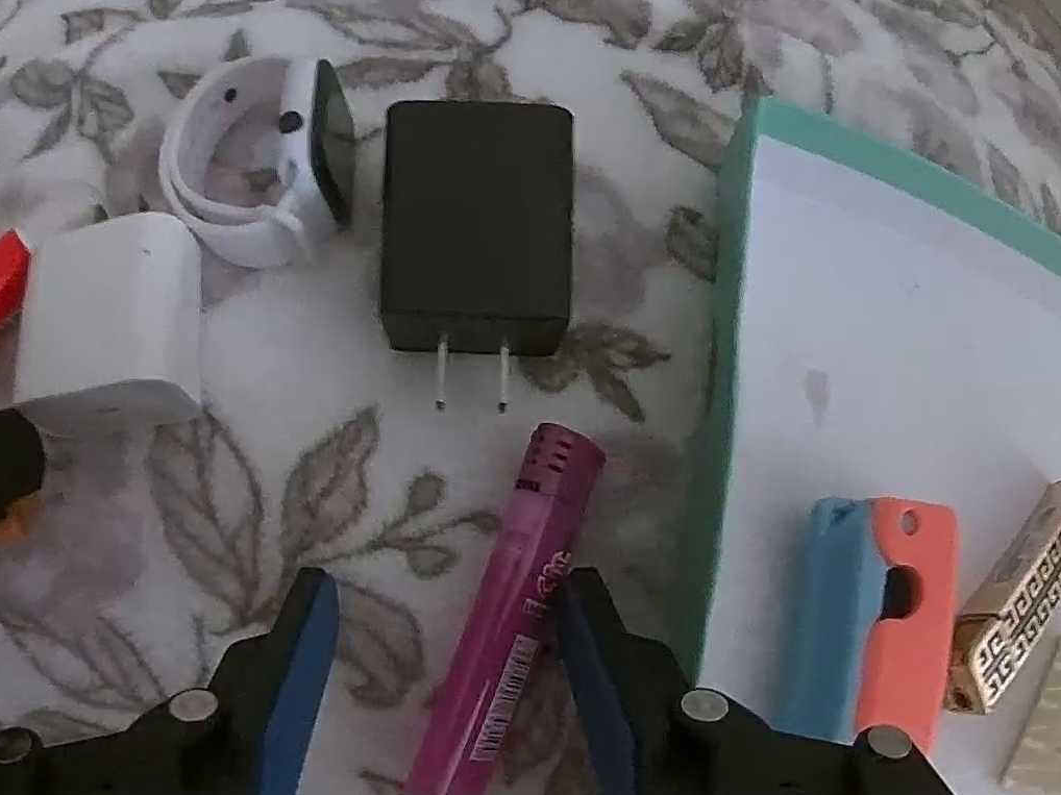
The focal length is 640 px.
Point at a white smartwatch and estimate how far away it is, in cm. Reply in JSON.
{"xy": [293, 98], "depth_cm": 13.0}
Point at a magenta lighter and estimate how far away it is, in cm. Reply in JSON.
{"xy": [501, 635], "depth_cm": 12.0}
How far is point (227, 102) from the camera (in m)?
0.158
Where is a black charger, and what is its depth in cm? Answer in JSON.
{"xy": [478, 178], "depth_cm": 12.7}
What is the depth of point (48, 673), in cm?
12.6
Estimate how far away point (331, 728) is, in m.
0.125
